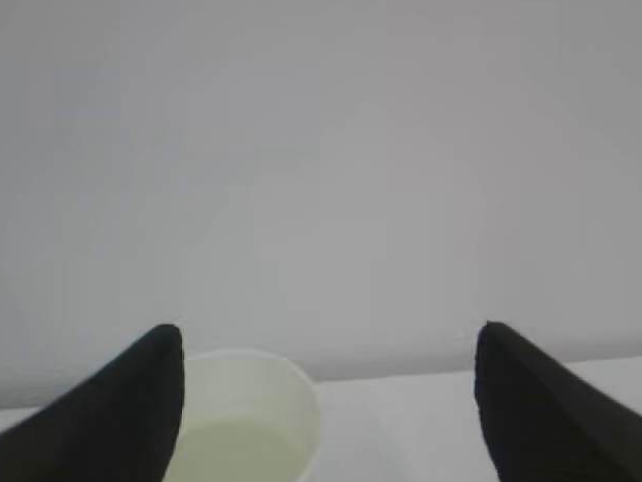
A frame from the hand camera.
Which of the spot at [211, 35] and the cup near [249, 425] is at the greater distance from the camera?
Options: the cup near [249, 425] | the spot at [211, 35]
the spot at [211, 35]
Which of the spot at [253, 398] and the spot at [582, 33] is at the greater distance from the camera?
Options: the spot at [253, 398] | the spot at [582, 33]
the spot at [582, 33]
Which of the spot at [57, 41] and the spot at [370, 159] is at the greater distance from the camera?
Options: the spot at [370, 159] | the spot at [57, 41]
the spot at [370, 159]
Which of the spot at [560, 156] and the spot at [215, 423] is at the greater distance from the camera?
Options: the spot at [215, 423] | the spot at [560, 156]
the spot at [560, 156]
